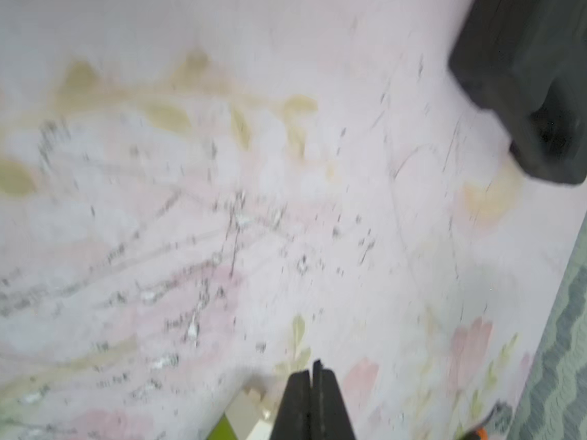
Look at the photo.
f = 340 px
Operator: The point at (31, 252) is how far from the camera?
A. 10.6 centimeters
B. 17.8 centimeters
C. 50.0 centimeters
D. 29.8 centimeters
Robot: B
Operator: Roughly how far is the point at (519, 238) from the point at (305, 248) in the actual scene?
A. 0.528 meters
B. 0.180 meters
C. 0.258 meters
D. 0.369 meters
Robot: D
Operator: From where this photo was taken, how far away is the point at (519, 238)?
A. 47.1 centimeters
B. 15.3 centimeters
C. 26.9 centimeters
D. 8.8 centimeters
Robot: A
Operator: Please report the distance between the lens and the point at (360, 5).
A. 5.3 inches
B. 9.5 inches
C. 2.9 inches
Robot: B
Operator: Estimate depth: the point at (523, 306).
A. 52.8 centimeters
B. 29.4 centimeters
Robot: A
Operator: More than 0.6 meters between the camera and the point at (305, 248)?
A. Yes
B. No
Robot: B
